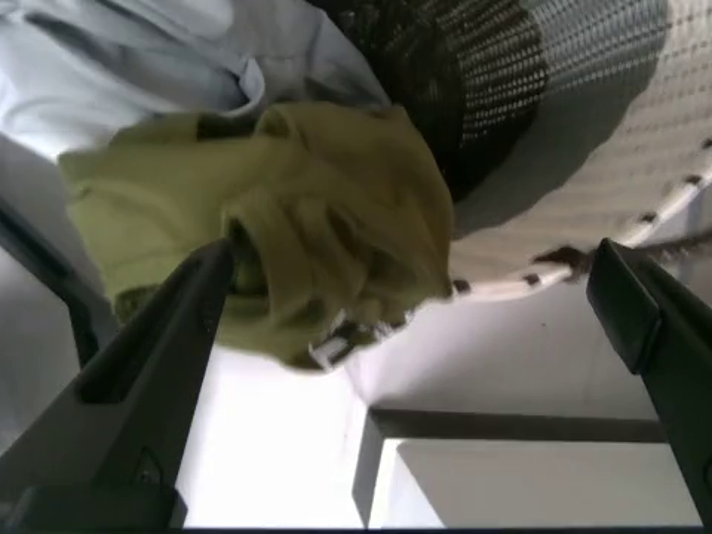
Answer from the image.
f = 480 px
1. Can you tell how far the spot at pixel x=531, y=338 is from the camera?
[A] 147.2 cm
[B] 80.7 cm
[B] 80.7 cm
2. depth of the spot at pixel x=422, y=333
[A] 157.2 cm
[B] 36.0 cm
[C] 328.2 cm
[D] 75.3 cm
[D] 75.3 cm
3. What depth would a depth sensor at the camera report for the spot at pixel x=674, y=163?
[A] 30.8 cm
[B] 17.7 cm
[A] 30.8 cm
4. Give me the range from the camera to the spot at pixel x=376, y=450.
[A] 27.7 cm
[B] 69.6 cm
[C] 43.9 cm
[B] 69.6 cm
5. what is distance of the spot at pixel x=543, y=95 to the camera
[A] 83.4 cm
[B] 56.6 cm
[B] 56.6 cm
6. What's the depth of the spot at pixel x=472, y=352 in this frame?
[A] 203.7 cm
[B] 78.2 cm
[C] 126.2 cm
[B] 78.2 cm
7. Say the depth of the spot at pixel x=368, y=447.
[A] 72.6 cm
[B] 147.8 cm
[A] 72.6 cm
